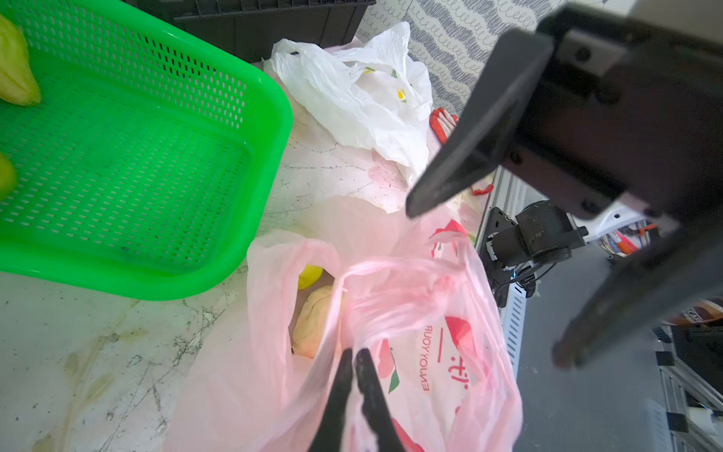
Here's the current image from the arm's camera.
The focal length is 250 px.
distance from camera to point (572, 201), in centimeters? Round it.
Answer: Its depth is about 13 centimeters.
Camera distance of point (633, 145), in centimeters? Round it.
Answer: Approximately 10 centimeters.
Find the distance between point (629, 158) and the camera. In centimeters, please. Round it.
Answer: It's about 10 centimeters away.
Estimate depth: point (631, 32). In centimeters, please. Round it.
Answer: It's roughly 9 centimeters from the lens.
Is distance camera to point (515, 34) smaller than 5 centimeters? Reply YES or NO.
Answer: NO
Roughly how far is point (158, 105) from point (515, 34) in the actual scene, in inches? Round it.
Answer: It comes to 16 inches.
